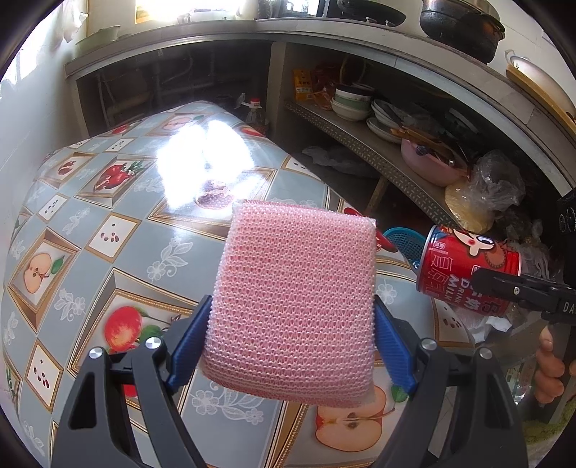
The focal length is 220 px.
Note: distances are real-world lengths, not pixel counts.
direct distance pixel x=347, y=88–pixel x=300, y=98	25.0 centimetres
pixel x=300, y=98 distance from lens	86.3 centimetres
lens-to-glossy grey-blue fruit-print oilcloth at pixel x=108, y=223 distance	21.7 centimetres
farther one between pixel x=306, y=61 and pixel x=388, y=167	pixel x=306, y=61
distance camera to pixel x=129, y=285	17.7 centimetres
